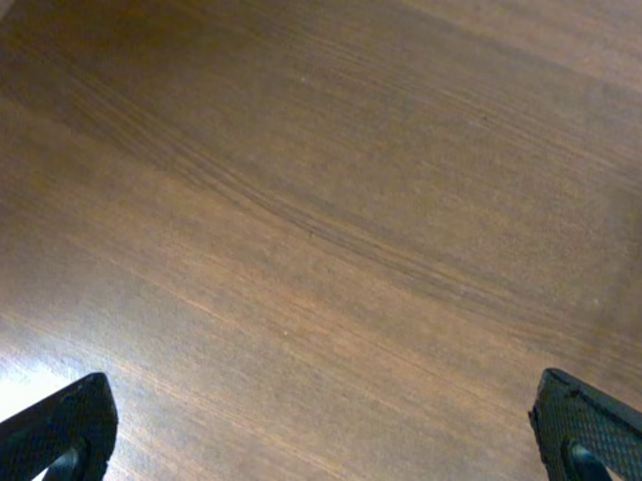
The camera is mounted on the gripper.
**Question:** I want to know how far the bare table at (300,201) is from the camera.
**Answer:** 0.420 m

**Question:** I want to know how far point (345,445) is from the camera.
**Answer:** 0.366 m

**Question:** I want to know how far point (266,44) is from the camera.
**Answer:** 0.463 m

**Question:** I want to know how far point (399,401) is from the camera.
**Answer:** 0.372 m

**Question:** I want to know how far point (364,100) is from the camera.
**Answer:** 0.440 m

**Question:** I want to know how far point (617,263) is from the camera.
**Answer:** 0.387 m

